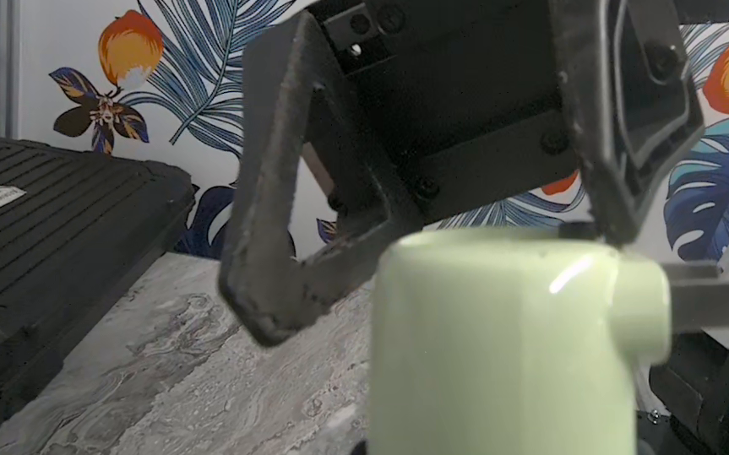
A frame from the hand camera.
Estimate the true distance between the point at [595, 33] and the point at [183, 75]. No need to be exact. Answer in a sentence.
Measured in 3D, the distance from the point at [595, 33] to the point at [183, 75] is 682 mm.
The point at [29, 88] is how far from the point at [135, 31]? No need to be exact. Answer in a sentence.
The segment joining the point at [135, 31] and the point at [29, 88] has a length of 145 mm.
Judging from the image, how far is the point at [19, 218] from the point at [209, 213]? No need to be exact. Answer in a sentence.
The direct distance between the point at [19, 218] and the point at [209, 213] works out to 218 mm.
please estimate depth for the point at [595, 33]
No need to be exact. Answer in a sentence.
Relative to the camera, the point at [595, 33] sits at a depth of 89 mm.
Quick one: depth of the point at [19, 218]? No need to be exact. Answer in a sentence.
In camera coordinates, the point at [19, 218] has a depth of 576 mm.
